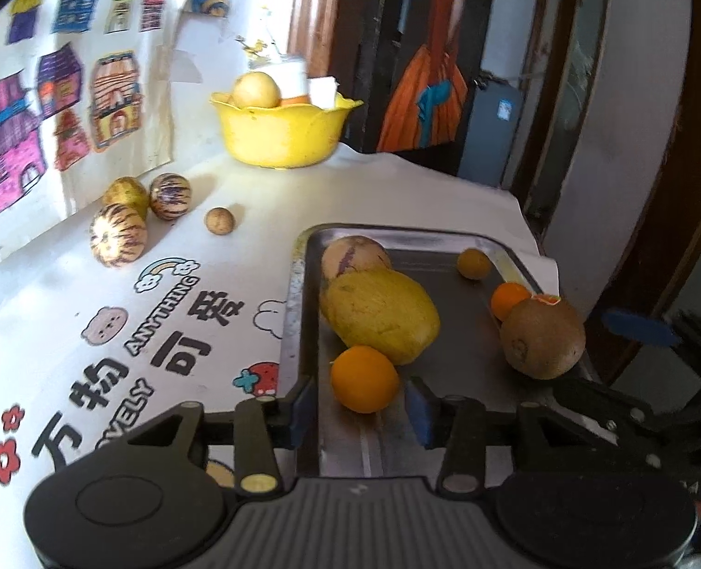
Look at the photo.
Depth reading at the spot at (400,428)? Around 0.17 metres.
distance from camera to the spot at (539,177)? 2.02 metres.
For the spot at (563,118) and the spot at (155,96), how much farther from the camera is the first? Roughly 1.42 metres.
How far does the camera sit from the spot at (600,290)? Maybe 0.96 metres.
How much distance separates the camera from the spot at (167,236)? About 0.29 metres.
